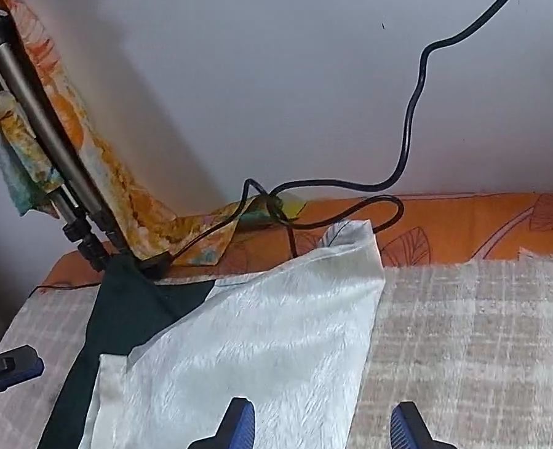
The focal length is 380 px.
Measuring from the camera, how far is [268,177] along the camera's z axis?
0.311 m

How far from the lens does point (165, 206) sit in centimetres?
37.6

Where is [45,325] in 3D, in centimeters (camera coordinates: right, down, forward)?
(-28.2, 10.5, 38.7)

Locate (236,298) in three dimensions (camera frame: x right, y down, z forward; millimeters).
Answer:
(-24, 44, 226)

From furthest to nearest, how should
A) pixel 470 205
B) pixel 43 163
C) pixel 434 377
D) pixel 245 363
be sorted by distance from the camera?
pixel 43 163, pixel 470 205, pixel 245 363, pixel 434 377

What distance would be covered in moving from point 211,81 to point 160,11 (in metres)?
0.069

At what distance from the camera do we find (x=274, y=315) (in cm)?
20.8

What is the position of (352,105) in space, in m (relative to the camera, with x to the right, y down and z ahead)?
(0.048, -0.081, 0.244)

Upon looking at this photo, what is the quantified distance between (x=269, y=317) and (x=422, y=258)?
9.9 centimetres

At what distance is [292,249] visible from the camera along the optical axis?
273mm

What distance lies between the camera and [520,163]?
21.8cm

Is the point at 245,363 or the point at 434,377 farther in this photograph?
the point at 245,363

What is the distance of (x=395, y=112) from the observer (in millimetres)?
236

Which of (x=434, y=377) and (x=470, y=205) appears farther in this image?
(x=470, y=205)

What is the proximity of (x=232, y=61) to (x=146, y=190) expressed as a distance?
0.169 m

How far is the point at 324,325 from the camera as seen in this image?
0.194 m

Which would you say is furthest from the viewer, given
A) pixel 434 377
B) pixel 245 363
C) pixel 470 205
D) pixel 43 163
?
pixel 43 163

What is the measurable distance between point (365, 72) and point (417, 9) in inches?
2.16

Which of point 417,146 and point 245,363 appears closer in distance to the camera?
point 245,363

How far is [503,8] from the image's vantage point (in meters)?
0.162

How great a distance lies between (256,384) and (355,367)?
0.177 feet

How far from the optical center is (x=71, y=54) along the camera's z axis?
279mm

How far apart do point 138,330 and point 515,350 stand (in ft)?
0.793
